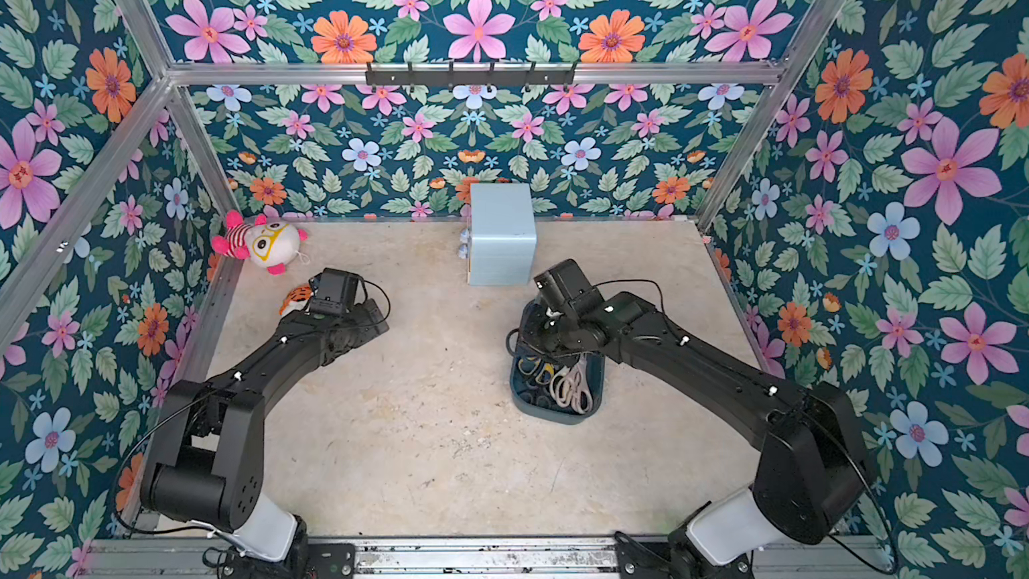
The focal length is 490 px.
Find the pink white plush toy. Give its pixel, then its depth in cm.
(272, 245), 108.9 cm
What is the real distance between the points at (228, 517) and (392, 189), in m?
0.860
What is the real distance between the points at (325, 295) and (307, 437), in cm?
31.8
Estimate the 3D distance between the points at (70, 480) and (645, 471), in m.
0.924
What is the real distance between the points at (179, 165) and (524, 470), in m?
0.924
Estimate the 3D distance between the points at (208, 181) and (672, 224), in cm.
113.3
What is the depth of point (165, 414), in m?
0.467
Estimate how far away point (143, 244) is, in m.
0.929
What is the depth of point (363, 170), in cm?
115.8
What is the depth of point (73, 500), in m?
0.751
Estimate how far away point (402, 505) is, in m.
0.819
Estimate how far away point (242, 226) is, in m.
1.140
